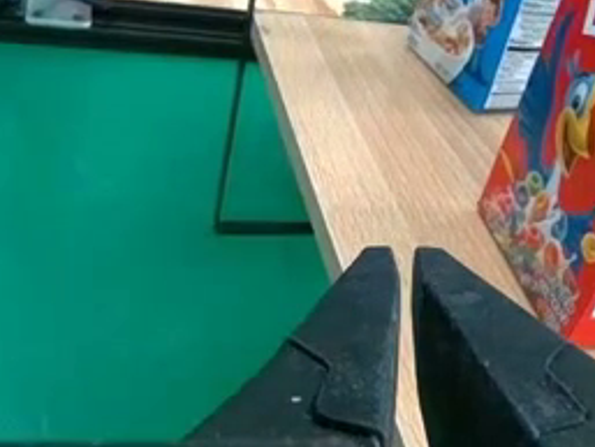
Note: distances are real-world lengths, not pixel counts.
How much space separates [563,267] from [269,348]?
210 mm

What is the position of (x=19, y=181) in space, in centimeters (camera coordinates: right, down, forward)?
(-16.9, -2.6, 47.2)

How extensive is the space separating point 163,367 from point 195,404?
0.027 m

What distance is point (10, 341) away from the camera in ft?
1.239

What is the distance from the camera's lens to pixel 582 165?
0.217 metres

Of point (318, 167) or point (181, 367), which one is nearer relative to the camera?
point (318, 167)

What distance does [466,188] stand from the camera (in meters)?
0.291

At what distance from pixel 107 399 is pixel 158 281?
8.3cm

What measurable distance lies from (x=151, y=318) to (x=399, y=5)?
255 millimetres

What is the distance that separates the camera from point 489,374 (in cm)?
6.9

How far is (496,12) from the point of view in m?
0.318

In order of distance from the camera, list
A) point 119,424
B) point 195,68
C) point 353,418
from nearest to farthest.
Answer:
1. point 353,418
2. point 119,424
3. point 195,68

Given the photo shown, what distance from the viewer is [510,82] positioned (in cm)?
33.0

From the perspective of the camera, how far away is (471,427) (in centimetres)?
7.6

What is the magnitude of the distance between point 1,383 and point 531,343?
33.1cm

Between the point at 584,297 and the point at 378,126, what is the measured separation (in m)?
0.128

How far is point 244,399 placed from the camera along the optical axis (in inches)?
2.63

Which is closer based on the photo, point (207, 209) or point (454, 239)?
point (454, 239)

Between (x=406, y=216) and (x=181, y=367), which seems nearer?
(x=406, y=216)

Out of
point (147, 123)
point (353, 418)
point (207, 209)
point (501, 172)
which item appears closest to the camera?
point (353, 418)

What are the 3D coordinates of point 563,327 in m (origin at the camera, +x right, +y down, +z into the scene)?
(0.081, 0.031, 0.226)

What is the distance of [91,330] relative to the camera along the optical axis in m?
0.393

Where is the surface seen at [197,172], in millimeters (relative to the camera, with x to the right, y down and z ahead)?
(-66, -35, 516)
